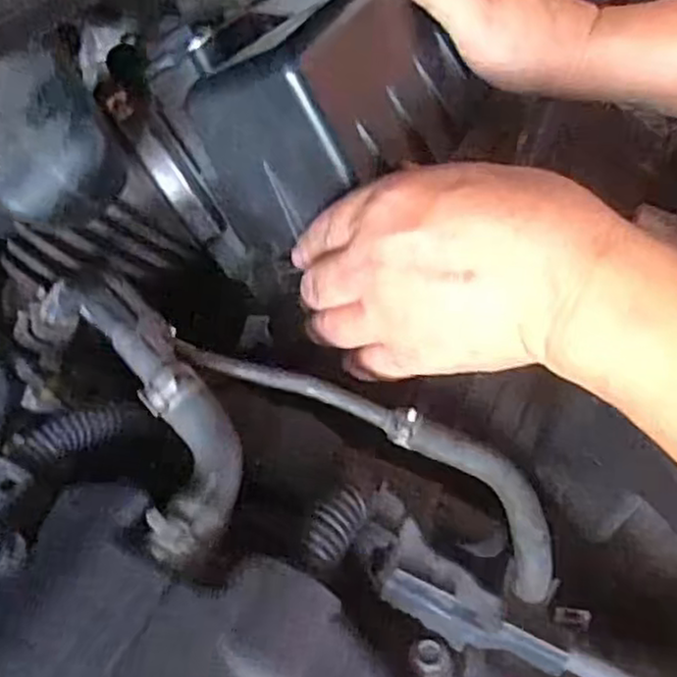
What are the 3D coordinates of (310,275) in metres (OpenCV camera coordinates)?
(-0.012, -0.028, 0.319)

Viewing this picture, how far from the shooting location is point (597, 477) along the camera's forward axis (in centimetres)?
29.8

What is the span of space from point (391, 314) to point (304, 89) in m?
0.102

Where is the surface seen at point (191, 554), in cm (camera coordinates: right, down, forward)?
(-4.9, 7.2, 23.9)

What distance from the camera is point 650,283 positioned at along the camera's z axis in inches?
9.12

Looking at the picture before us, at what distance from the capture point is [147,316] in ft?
0.950

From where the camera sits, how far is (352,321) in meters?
0.305

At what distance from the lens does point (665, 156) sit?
0.419m

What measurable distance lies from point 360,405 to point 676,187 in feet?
0.816

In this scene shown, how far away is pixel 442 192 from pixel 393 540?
0.137m

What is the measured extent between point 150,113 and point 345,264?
0.475ft

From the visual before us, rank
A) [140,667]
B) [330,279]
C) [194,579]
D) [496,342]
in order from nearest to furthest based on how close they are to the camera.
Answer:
1. [140,667]
2. [194,579]
3. [496,342]
4. [330,279]

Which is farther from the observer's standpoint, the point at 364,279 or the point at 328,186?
the point at 328,186

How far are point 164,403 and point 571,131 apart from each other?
30.0 cm

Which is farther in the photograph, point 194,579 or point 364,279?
point 364,279

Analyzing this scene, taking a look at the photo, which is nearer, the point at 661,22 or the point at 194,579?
the point at 194,579

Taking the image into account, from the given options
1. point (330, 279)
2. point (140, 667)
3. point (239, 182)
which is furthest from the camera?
point (239, 182)

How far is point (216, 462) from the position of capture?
0.867 feet

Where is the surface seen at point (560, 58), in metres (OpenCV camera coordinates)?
(0.111, -0.140, 0.360)

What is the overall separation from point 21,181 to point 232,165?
0.102 metres

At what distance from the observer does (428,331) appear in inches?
11.17

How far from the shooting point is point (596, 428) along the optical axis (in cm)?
29.1

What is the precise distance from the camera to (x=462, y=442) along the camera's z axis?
0.937ft
